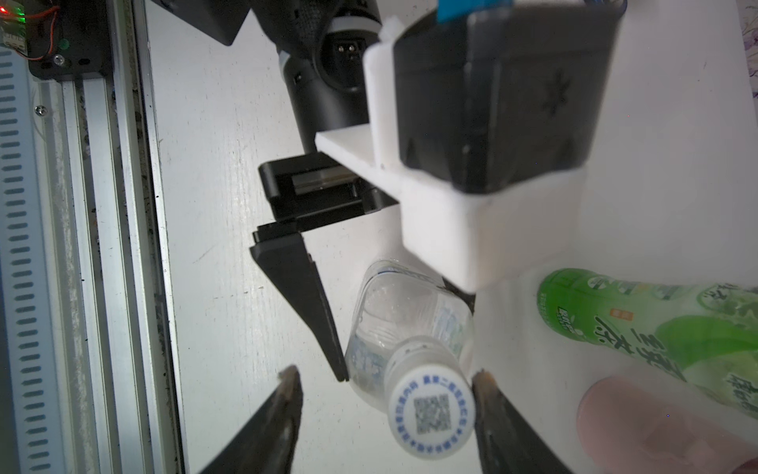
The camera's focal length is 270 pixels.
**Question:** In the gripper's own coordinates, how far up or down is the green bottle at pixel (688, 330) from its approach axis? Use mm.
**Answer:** Down: 29 mm.

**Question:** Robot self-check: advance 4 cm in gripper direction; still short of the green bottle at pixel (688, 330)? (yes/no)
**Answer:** Yes.

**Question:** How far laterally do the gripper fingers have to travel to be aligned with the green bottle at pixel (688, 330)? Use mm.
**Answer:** Right: 181 mm.

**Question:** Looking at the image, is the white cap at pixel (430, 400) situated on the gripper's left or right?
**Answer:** Right.

